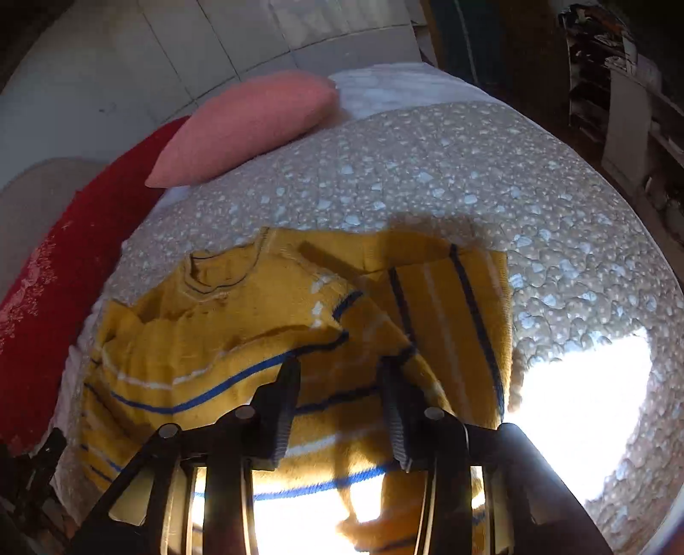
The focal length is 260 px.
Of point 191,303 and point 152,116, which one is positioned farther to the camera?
point 152,116

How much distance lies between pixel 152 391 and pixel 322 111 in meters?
0.449

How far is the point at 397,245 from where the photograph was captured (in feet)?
0.611

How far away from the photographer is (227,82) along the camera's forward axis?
4.335ft

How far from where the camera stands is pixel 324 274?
0.155 meters

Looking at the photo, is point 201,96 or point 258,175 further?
point 201,96

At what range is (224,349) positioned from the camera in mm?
156

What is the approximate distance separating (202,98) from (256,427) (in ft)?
7.442

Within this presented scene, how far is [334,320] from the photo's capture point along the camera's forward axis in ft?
0.470

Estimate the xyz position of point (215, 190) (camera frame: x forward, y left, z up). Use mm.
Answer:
(404, 215, 184)

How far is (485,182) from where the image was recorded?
0.702ft

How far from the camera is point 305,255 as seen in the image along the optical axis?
20.8 centimetres

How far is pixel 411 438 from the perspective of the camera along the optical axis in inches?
2.78

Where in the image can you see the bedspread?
(576,405)

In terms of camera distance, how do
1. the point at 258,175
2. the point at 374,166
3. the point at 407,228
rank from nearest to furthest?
1. the point at 407,228
2. the point at 374,166
3. the point at 258,175

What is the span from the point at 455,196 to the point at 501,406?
0.189 meters

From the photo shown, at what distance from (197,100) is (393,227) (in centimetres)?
217.4

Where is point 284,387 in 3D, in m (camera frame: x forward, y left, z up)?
(0.095, 0.020, -0.035)

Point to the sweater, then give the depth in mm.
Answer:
[240,324], 168 mm
